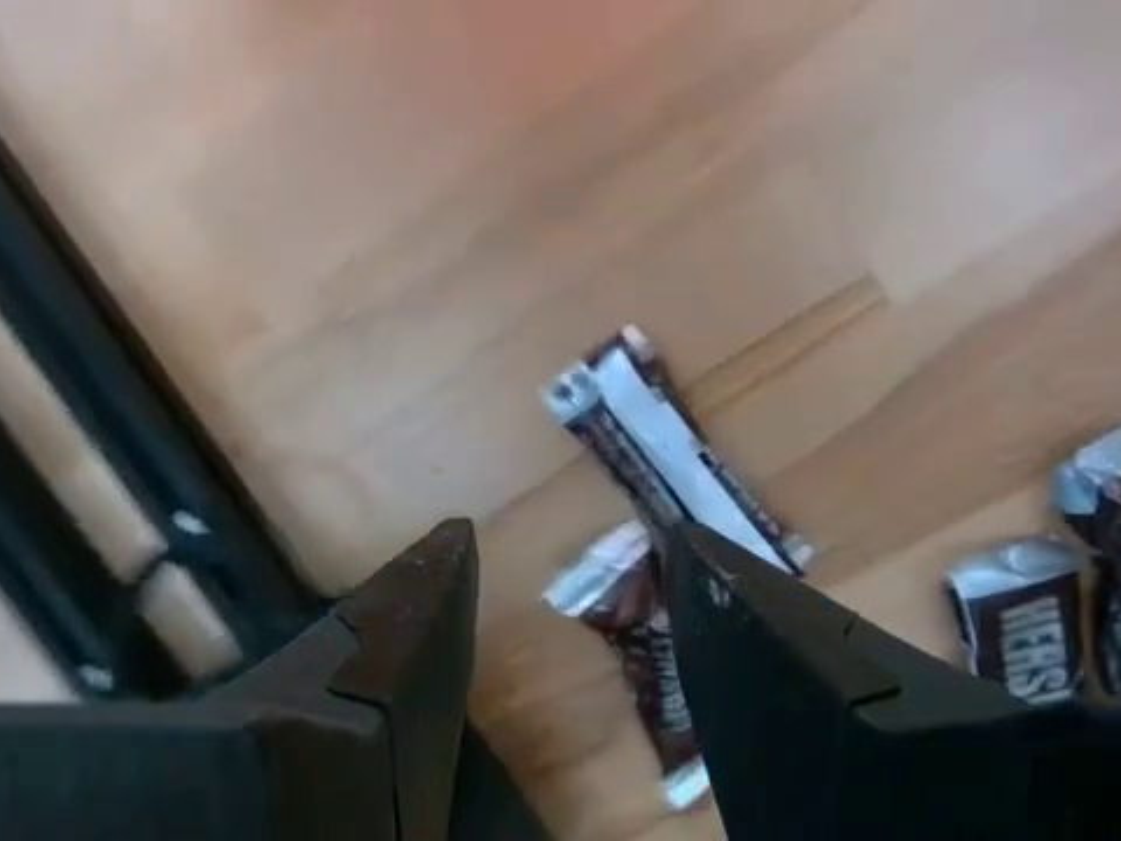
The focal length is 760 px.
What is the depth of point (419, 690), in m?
0.07
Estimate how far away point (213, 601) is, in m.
0.21
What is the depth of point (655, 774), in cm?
21.9
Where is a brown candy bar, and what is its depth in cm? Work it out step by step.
Pixel: (1014, 585)
Edge pixels: (961, 622), (1080, 619)
Span in pixels = sqrt((1080 - 961)^2 + (622 - 619)^2) = 119 px
Real span: about 2.8 cm
Depth = focal length * real span / span in pixels = 760 * 2.8 / 119 = 17.9 cm
